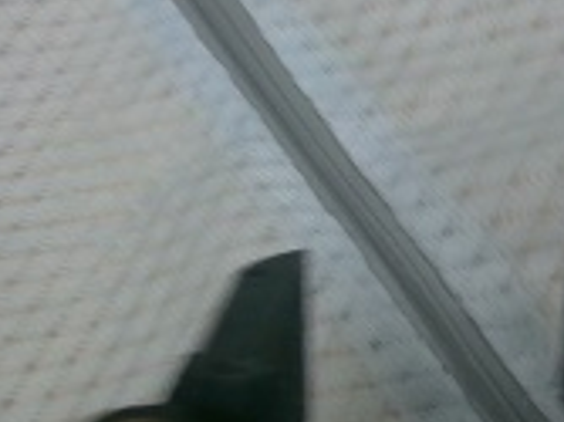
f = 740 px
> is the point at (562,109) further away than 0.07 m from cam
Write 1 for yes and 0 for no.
1
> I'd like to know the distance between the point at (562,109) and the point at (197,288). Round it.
0.07 m
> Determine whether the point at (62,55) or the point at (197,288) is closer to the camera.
The point at (197,288)
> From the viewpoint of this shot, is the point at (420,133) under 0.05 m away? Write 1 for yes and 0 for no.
0
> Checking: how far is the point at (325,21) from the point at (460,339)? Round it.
0.07 m
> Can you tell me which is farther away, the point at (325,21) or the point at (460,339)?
The point at (325,21)
